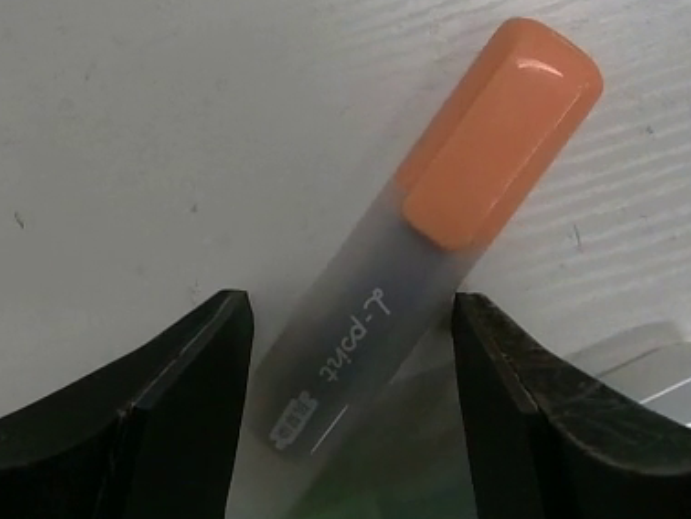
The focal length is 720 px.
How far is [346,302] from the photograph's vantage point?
0.503 feet

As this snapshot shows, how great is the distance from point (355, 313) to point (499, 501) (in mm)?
65

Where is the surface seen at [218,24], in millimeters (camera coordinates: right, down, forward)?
(-26, -49, 148)

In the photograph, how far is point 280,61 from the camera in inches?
5.83

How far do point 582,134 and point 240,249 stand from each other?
0.247ft

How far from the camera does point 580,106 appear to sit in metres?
0.13

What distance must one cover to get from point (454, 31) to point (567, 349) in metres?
0.07

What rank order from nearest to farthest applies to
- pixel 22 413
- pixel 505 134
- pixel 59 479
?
pixel 59 479, pixel 22 413, pixel 505 134

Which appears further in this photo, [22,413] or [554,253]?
[554,253]

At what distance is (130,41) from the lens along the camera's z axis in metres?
0.15

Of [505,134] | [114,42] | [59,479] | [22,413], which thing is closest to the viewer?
[59,479]

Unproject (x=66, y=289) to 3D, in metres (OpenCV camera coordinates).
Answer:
(-0.061, 0.007, 0.160)

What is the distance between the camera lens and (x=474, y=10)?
5.59 inches

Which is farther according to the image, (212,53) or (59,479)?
(212,53)

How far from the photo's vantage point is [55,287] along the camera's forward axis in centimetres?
16.1

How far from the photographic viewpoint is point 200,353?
11.1cm

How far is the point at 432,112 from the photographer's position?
14.6 cm

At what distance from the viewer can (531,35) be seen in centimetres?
13.2

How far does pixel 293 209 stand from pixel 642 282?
0.07 m

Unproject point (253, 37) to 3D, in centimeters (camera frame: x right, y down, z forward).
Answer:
(-1.9, -4.6, 14.8)

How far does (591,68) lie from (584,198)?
0.03 meters

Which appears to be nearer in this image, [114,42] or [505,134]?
[505,134]
